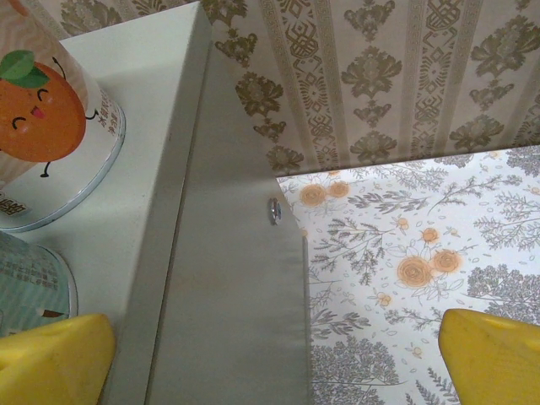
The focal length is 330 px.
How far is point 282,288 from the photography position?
0.303 m

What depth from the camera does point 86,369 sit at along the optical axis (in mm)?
82

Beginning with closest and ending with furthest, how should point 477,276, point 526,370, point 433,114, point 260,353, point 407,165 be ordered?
point 526,370, point 260,353, point 477,276, point 433,114, point 407,165

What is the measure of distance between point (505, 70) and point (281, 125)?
276mm

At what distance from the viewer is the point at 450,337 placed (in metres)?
0.089

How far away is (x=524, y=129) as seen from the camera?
1.494ft

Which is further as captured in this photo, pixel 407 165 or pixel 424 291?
pixel 407 165

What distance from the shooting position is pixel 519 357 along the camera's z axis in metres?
0.065

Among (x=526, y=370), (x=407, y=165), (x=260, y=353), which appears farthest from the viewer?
(x=407, y=165)

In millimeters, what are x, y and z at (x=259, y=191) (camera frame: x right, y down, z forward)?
(-10, -9, 265)

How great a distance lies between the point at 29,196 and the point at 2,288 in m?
0.044

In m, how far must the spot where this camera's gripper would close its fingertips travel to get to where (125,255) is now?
0.056

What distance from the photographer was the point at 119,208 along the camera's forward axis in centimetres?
12.1

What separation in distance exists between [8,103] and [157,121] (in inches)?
2.07

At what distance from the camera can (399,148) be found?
0.500 m

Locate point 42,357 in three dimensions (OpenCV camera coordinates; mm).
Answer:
(-48, 32, 68)

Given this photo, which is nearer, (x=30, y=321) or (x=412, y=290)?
(x=30, y=321)

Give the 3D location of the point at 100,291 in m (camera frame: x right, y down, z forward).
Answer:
(-0.055, 0.029, 0.105)

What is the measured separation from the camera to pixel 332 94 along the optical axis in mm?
416

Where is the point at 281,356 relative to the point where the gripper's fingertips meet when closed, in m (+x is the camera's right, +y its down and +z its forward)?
(0.006, 0.093, 0.180)

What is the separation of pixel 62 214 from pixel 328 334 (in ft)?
1.169

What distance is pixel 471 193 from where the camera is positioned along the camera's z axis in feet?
1.465

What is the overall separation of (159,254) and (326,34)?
31.9 centimetres

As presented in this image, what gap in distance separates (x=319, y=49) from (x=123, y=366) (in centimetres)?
35.8

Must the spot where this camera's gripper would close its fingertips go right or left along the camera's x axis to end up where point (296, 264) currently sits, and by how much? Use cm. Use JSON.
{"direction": "right", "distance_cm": 2.7}

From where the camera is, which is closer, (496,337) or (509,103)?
(496,337)

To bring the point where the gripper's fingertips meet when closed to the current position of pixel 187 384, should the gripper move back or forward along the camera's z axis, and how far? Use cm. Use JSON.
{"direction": "forward", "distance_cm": 3.2}
